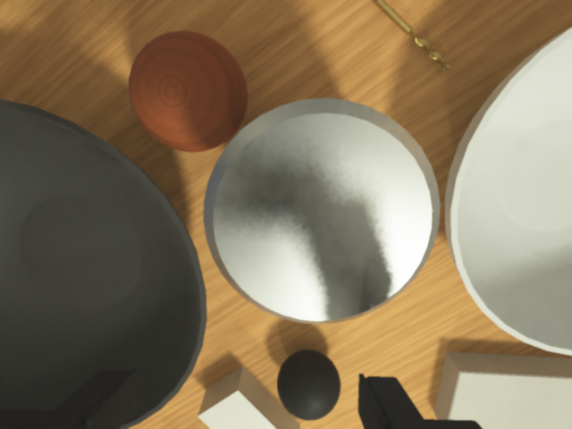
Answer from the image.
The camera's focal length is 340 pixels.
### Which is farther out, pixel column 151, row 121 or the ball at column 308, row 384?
It's the ball at column 308, row 384.

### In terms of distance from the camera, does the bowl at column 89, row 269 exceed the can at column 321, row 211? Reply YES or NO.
YES

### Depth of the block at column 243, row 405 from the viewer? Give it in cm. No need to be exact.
Close to 23 centimeters.

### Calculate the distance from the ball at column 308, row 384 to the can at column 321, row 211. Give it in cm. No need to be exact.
I get 15 centimeters.

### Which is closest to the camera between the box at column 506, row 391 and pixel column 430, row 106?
Looks like pixel column 430, row 106.

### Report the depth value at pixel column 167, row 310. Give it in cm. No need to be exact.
Pixel column 167, row 310 sits about 22 centimeters away.

